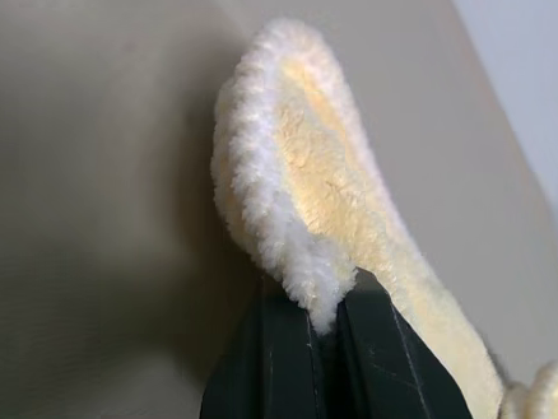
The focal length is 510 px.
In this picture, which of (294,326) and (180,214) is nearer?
(294,326)

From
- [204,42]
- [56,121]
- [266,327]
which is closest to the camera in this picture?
[266,327]

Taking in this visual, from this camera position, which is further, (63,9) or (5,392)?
(63,9)

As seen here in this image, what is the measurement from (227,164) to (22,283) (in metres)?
0.04

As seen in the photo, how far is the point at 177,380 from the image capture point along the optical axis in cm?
9.7

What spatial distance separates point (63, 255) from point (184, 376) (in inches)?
1.34

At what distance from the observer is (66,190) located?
0.09 m

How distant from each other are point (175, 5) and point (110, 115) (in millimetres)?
50

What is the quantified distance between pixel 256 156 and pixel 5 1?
56 millimetres

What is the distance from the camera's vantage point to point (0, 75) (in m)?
0.09

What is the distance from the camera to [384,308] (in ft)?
0.24

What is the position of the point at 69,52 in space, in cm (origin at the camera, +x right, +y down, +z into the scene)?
(-4.3, -3.2, 10.3)

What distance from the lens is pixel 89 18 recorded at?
111 mm

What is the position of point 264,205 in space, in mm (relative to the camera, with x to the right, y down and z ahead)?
(-3, -1, 85)

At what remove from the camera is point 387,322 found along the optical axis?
0.07 m

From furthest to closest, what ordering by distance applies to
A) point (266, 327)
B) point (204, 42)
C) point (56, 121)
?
point (204, 42) → point (56, 121) → point (266, 327)

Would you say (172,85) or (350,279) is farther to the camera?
(172,85)

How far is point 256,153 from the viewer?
0.307ft

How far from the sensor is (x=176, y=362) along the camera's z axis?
0.323 feet

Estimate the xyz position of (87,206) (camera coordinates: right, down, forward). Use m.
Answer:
(-0.036, 0.000, 0.094)

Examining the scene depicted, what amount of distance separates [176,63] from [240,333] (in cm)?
8.3

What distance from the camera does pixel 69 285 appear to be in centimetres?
8.6
